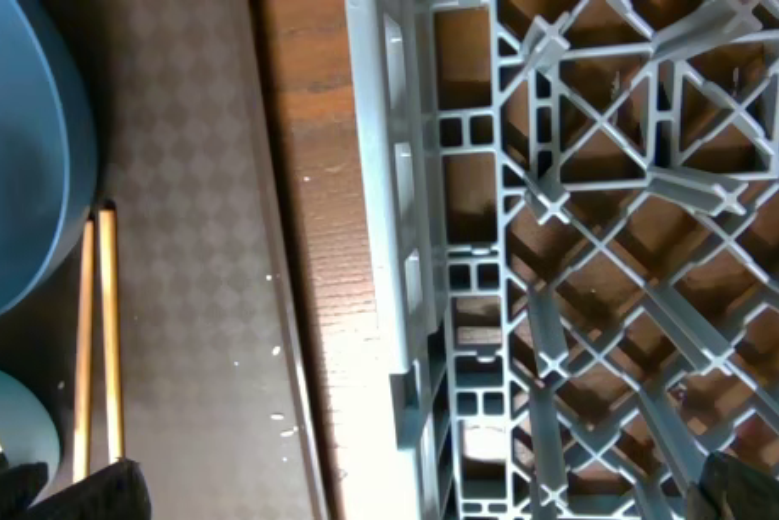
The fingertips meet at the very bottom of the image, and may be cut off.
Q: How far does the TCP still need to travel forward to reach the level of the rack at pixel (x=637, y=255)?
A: Around 177 mm to go.
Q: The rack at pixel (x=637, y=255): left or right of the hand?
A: Looks like right.
